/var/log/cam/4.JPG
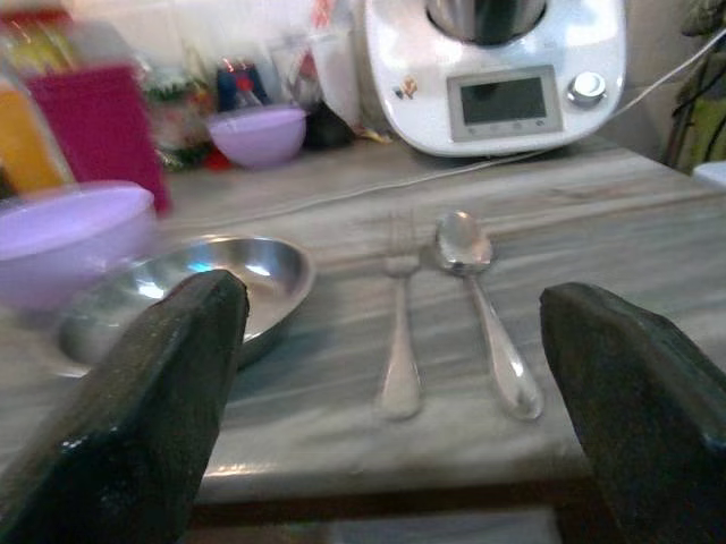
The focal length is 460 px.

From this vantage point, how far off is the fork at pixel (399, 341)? 263 millimetres
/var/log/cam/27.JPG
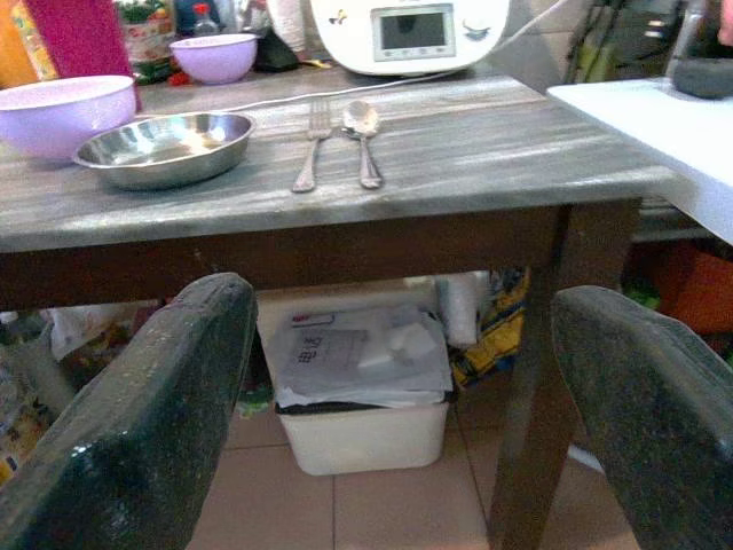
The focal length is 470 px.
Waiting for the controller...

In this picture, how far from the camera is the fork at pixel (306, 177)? 401 millimetres
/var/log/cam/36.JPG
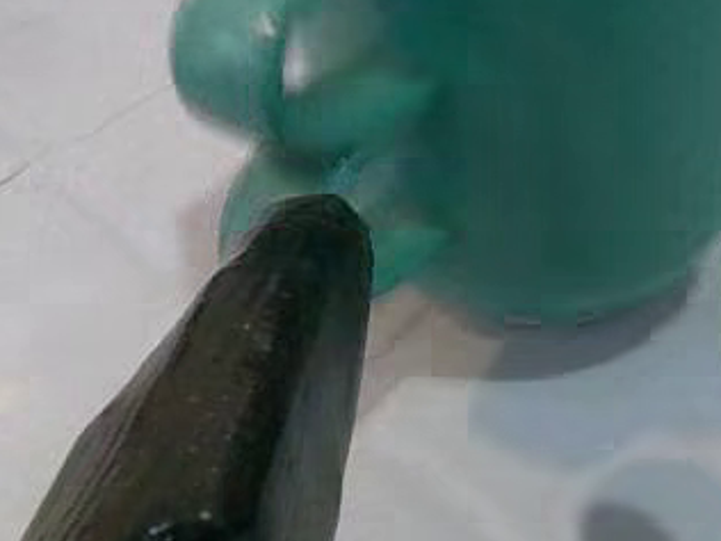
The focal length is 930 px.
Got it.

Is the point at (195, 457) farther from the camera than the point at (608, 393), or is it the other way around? the point at (608, 393)
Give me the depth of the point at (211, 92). 106 millimetres
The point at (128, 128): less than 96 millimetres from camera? nope
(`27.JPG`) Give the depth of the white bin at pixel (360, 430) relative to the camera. 882 millimetres
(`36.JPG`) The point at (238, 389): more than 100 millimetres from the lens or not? nope
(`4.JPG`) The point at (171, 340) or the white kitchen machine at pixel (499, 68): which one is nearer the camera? the point at (171, 340)
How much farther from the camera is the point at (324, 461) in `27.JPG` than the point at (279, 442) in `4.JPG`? 738 millimetres
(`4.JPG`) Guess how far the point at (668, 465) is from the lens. 63 millimetres
